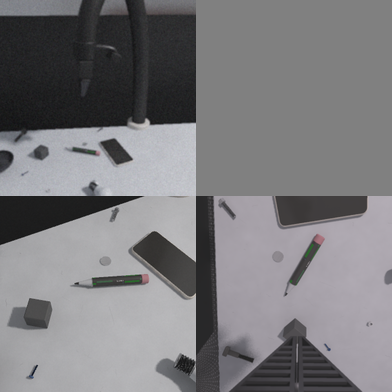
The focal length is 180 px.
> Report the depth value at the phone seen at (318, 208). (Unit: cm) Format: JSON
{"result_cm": 28.0}
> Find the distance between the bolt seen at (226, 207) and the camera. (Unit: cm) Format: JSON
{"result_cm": 28.9}
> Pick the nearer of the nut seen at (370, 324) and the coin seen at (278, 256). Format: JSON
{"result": "coin"}
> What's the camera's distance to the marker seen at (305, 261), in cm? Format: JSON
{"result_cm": 31.0}
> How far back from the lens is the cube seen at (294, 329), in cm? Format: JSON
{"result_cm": 35.2}
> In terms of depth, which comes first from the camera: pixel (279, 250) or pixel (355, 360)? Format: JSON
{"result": "pixel (279, 250)"}
